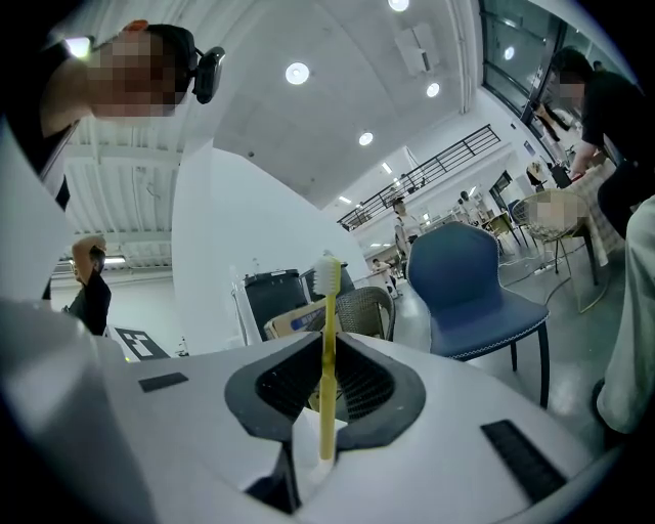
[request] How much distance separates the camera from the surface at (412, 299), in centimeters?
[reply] About 297 centimeters.
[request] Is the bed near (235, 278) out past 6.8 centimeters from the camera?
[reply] Not in the image.
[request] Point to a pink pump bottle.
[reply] Pink pump bottle not found.
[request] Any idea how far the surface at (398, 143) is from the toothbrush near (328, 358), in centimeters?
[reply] About 690 centimeters.
